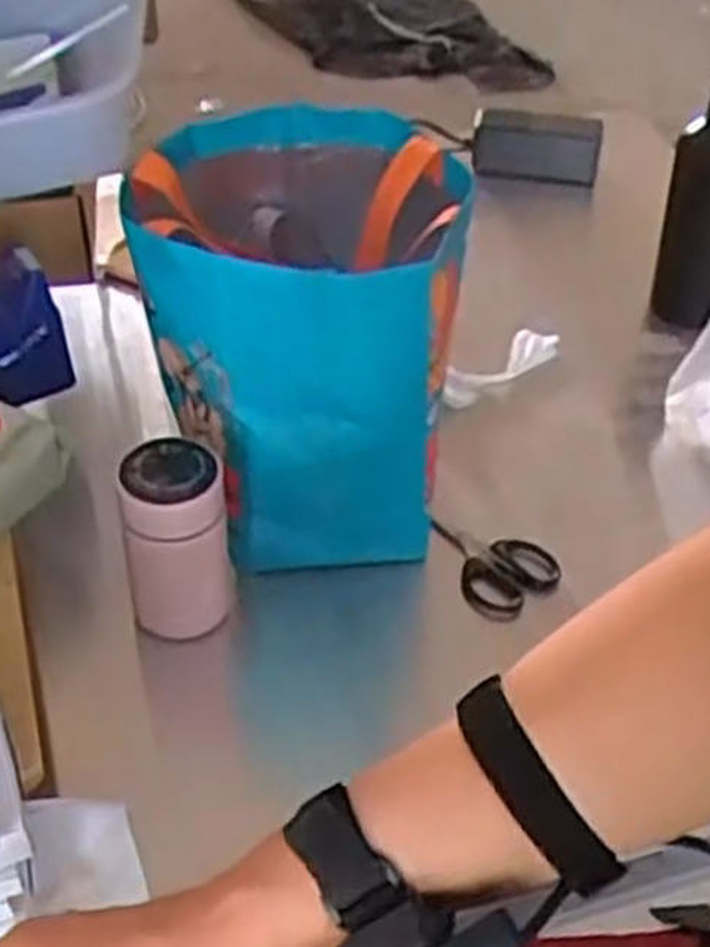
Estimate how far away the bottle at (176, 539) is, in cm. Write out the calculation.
Edge pixels: (164, 436), (191, 640)
Real size ≈ 13.1 cm
Size in pixels = √((191 − 164)² + (640 − 436)²) = 206 px
Focal length ≈ 1190 px
Distance from the camera = focal length × real size ÷ size in pixels = 1190 × 13.1 ÷ 206 = 75.7 cm
